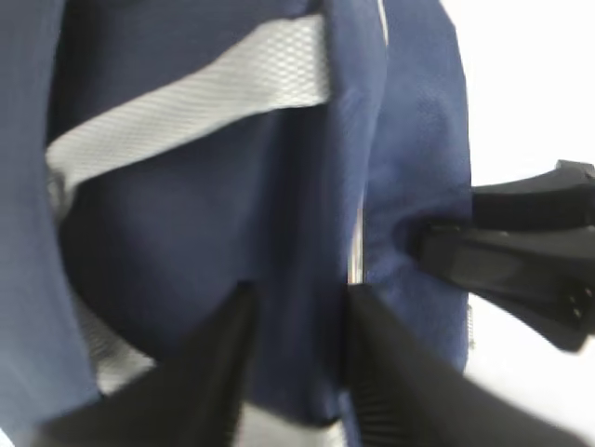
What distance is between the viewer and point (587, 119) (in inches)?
25.17

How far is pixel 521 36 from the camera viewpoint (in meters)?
0.659

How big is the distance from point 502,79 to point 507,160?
121 mm

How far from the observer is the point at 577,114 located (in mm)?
643

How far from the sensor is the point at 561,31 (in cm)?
62.9

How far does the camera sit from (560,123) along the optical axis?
65.7cm

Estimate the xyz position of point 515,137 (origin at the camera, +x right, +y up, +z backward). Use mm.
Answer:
(328, 106, -693)

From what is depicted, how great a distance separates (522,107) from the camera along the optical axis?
678 millimetres

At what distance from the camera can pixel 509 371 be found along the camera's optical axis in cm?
80.9

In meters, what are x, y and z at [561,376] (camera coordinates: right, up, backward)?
(0.443, -0.283, -0.773)

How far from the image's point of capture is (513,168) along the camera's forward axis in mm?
702

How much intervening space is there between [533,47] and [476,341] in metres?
0.496

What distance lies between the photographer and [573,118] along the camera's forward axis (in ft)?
2.124

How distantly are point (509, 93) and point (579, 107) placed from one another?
0.094m

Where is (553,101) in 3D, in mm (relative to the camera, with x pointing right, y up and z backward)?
(363, 151, -655)
